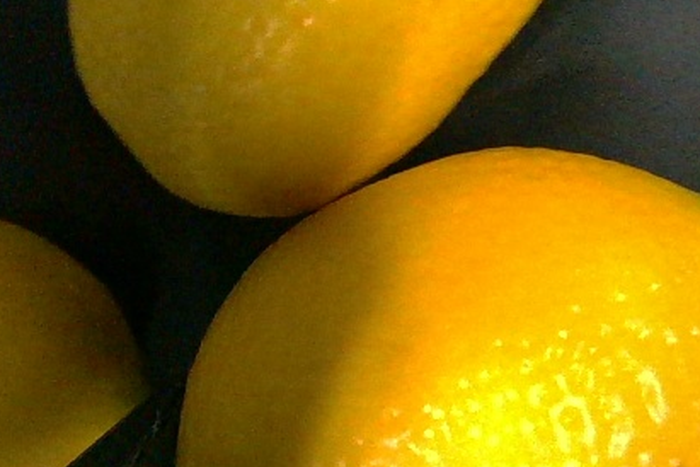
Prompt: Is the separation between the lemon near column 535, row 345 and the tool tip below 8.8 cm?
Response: yes

